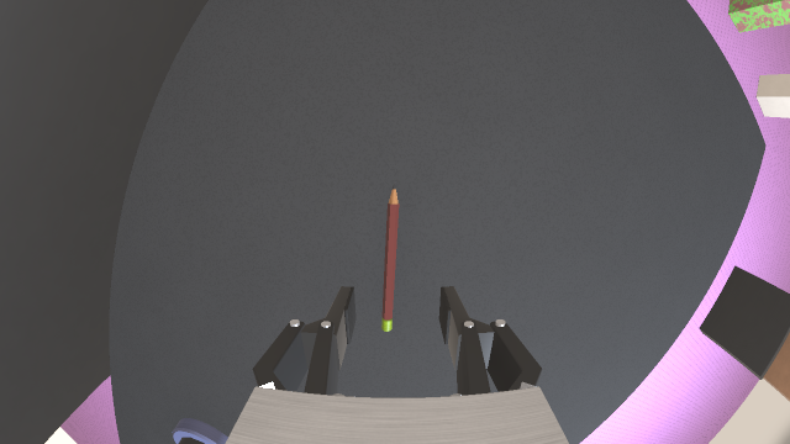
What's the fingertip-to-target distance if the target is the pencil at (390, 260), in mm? My estimate: 27 mm.
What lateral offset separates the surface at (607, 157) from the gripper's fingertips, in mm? From here, 150 mm right.
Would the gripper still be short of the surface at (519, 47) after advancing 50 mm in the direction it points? No
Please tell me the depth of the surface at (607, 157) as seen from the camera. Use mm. 179 mm, roughly.
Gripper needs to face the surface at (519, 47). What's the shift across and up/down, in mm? 77 mm right and 159 mm up should do it.
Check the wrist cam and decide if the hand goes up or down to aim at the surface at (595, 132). Shift up, then it points at the surface at (595, 132).
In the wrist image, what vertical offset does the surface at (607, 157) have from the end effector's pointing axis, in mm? I'd say 92 mm up.
